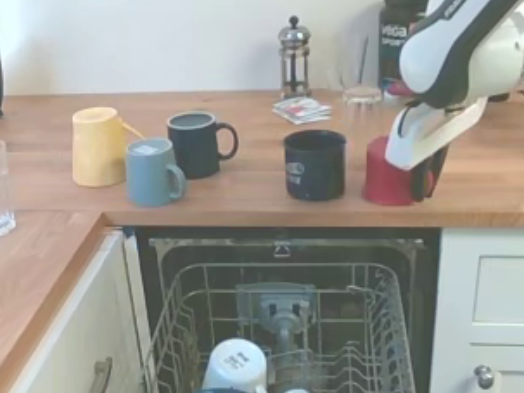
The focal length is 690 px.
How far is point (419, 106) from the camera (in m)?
0.889
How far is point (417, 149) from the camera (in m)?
0.903
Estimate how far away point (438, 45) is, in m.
0.734
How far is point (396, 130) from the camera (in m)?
0.895
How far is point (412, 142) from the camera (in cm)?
88.5
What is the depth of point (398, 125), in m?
0.892
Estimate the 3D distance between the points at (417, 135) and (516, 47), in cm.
17.2
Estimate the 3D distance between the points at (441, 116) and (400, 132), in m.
0.074
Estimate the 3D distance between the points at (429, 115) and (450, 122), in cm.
7.0
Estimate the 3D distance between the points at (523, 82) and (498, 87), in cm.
3.2
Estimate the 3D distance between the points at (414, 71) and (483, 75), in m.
0.073
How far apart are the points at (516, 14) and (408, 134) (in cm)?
19.1
